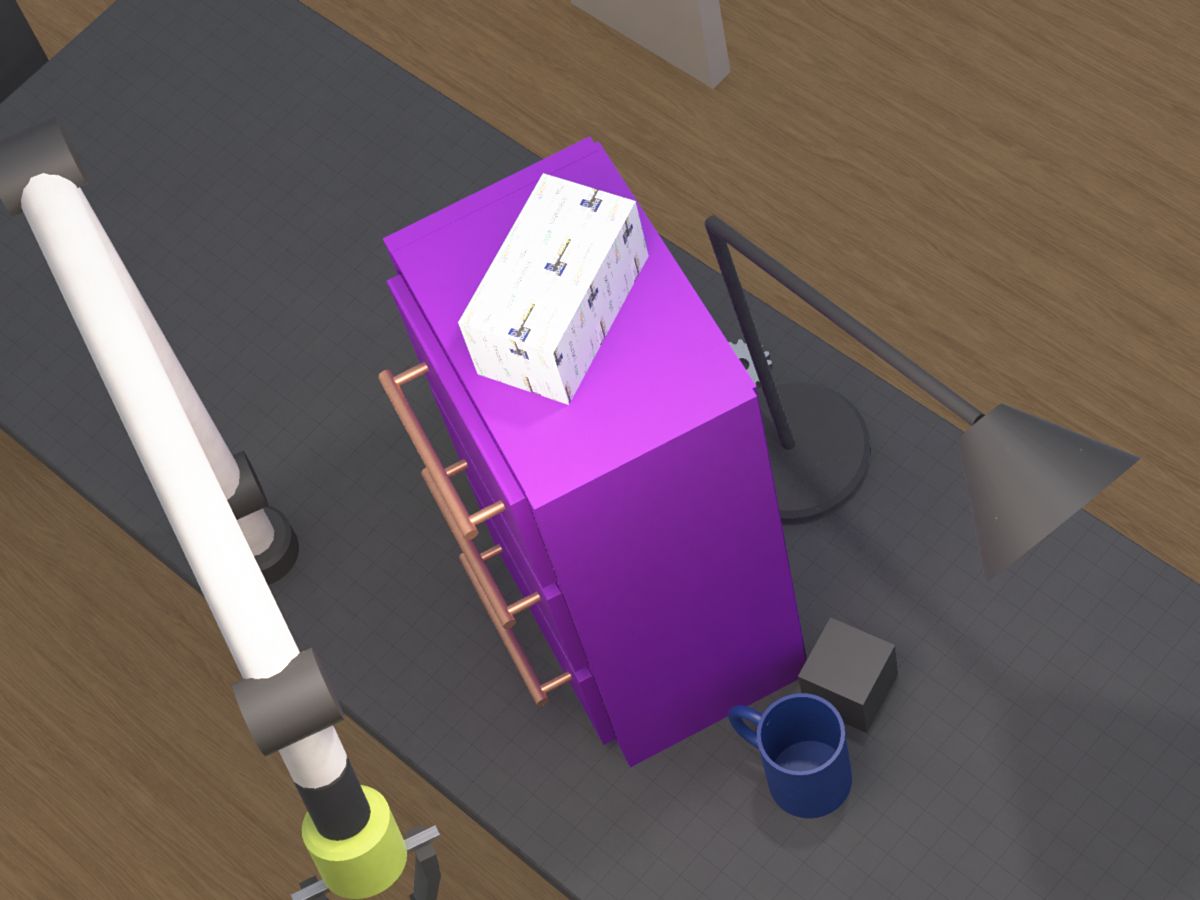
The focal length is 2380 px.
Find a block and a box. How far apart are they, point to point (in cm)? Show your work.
Block: pixel (850, 672), depth ~ 192.9 cm
Box: pixel (555, 288), depth ~ 159.6 cm
Difference in the image plane ~ 37.1 cm
Depth difference = 192.9 - 159.6 = 33.3 cm
Total distance = sqrt(difference in the image plane**2 + depth difference**2) = sqrt(37.1**2 + 33.3**2) = 49.9 cm
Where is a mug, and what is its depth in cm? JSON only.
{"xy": [800, 747], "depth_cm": 196.2}
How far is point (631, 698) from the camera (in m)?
1.881
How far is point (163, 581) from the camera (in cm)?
317.3
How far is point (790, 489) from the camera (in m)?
2.068
